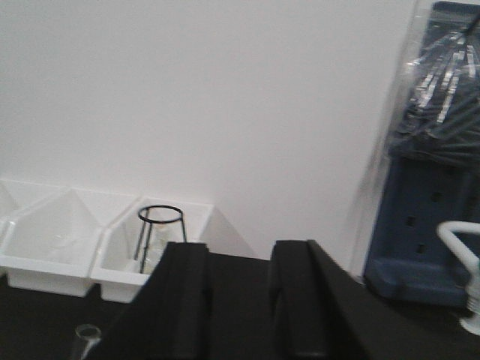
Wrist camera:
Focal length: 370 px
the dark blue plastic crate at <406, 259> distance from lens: 0.77 m.
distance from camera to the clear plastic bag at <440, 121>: 0.64 m.
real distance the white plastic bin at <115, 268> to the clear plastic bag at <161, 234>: 0.10 m.
